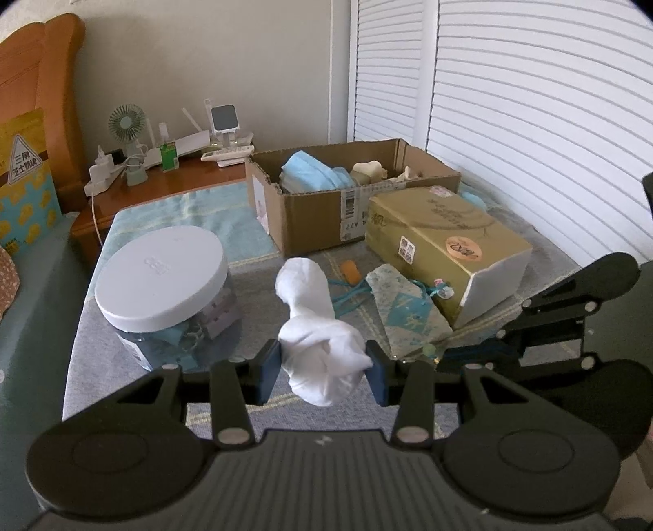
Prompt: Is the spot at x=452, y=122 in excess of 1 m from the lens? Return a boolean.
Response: false

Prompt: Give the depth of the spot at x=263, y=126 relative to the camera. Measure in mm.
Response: 903 mm

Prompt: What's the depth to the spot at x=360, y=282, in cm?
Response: 27.0 cm

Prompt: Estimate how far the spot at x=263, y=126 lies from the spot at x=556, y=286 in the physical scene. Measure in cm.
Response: 96.3 cm

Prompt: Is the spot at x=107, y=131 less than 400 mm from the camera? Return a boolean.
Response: false

